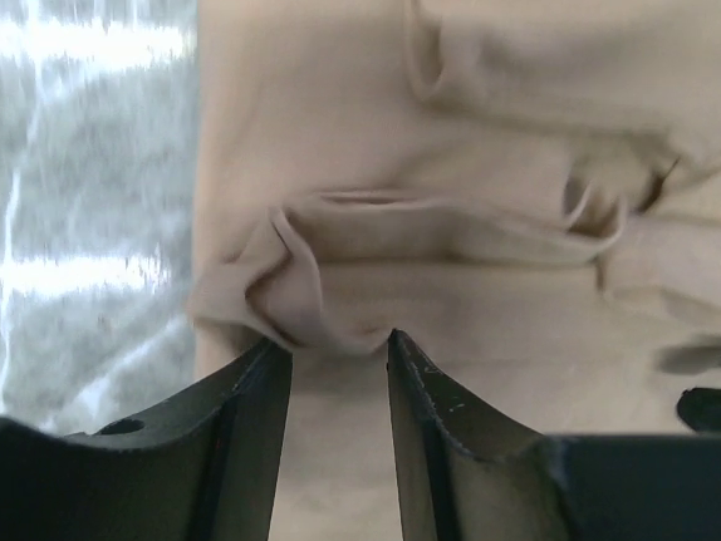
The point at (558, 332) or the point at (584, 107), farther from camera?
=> The point at (558, 332)
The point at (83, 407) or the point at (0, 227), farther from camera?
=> The point at (83, 407)
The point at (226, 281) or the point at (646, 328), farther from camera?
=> The point at (646, 328)
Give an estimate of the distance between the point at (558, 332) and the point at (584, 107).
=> Roughly 73 mm
